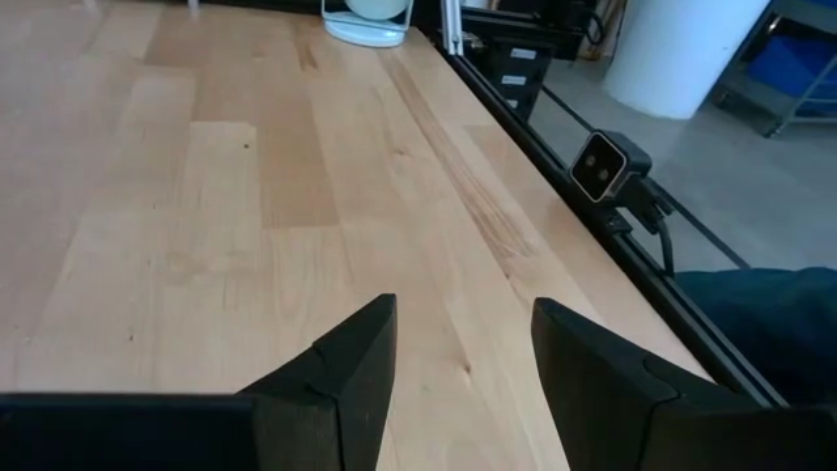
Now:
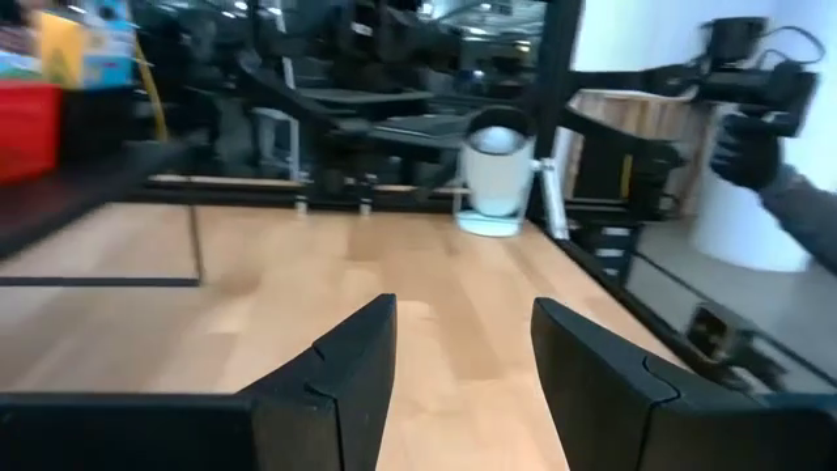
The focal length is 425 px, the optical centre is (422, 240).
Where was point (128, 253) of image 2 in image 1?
out of view
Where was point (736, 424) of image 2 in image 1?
on the gripper
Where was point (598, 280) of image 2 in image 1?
[489, 108]
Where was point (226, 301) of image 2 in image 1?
out of view
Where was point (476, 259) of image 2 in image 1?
[341, 74]
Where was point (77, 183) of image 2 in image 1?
out of view
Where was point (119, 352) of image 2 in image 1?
out of view
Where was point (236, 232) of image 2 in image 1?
out of view
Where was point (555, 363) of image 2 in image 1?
on the gripper
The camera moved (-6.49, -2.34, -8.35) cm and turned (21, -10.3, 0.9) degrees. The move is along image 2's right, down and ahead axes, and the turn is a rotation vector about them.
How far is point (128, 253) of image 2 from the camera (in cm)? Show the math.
In image 1: out of view, so can't triangulate
Estimated depth: about 44.1 cm
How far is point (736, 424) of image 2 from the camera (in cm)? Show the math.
In image 1: it moves with the camera, so can't triangulate
Estimated depth: about 4.5 cm
